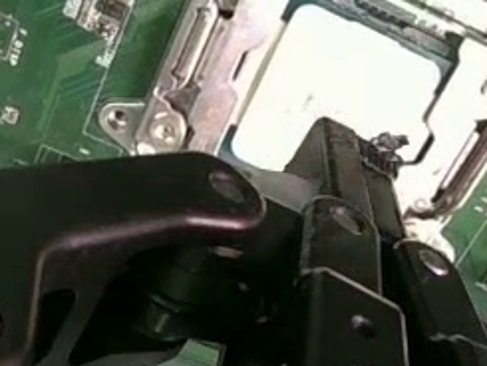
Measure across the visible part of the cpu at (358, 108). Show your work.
Physical size ≈ 4.2 cm
Edges: (261, 76), (425, 131)
Apparent size = √((425 − 261)² + (131 − 76)²) = 173 px
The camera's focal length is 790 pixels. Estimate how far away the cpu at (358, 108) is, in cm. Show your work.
Distance from the camera = focal length × physical size / apparent size = 790 × 4.2 / 173 = 19.2 cm
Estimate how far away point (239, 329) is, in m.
0.111
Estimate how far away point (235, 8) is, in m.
0.181
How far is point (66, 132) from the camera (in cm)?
20.4
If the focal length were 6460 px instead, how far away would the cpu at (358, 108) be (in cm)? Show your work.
Distance from the camera = focal length × physical size / apparent size = 6460 × 4.2 / 173 = 156.8 cm
